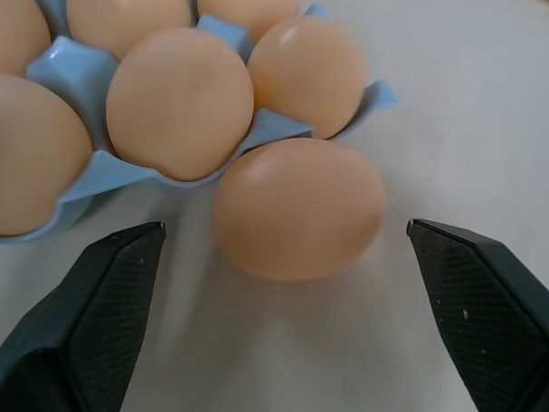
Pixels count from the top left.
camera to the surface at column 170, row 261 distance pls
0.11 meters

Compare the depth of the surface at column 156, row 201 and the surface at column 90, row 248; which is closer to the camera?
the surface at column 90, row 248

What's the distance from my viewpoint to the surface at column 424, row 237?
0.09 meters

